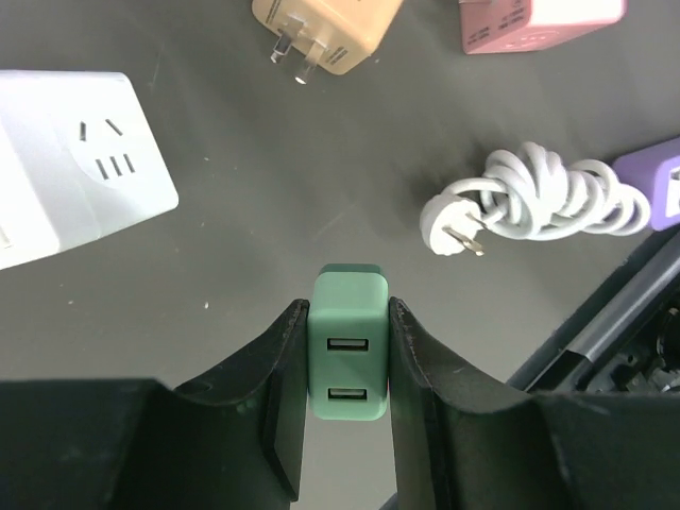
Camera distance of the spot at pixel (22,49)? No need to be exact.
Around 19 cm.
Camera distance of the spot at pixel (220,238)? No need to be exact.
Around 23 cm.
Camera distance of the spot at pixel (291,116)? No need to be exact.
Around 23 cm.
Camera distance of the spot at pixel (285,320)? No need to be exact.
Around 12 cm.
